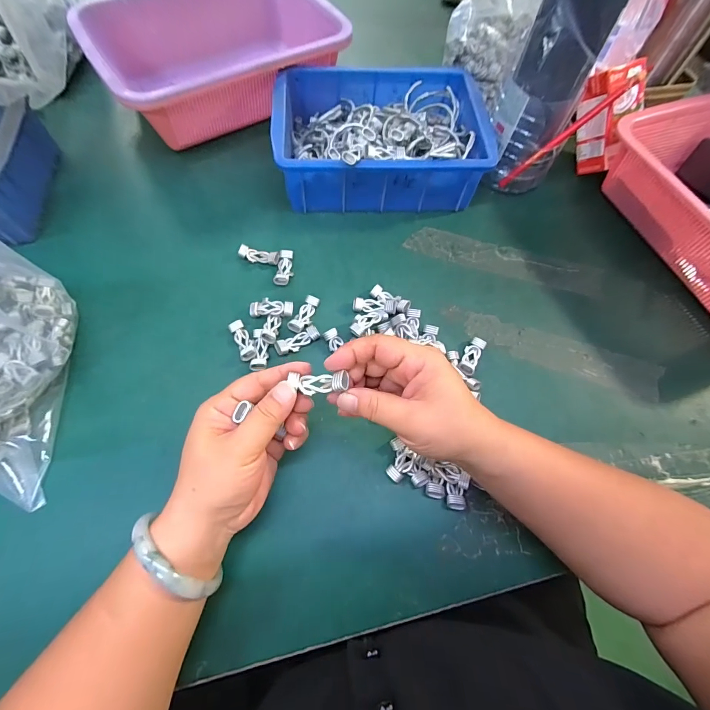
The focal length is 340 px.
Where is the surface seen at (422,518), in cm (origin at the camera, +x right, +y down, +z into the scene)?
(5.7, 13.8, 29.0)

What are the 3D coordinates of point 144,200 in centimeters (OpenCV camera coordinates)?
(-25.8, -19.0, 42.2)

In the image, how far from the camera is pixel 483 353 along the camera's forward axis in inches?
13.95

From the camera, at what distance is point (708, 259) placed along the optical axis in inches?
13.88

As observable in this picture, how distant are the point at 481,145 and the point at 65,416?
19.85 inches

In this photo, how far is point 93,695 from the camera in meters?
0.185

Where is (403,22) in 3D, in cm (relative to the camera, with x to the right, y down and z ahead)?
(9.1, -62.6, 64.9)

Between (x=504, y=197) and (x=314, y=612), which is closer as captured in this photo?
(x=314, y=612)

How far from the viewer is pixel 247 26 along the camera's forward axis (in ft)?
1.668

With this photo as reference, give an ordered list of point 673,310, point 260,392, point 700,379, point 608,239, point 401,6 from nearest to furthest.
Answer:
1. point 260,392
2. point 700,379
3. point 673,310
4. point 608,239
5. point 401,6

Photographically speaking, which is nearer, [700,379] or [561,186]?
[700,379]

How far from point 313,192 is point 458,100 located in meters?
0.230

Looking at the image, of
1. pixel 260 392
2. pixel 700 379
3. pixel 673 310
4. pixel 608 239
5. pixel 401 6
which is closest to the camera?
pixel 260 392

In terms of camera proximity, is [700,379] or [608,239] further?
[608,239]

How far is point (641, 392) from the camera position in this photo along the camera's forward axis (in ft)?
1.134

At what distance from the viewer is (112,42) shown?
1.443 feet

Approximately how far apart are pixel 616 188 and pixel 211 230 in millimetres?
495

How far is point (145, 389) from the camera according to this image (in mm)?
320

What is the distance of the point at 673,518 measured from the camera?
0.759 feet

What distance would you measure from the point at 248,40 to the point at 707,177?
0.648 metres

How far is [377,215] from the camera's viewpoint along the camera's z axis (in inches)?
16.66

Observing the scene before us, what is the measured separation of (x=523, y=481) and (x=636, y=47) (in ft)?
1.810

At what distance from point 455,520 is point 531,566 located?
0.068 meters
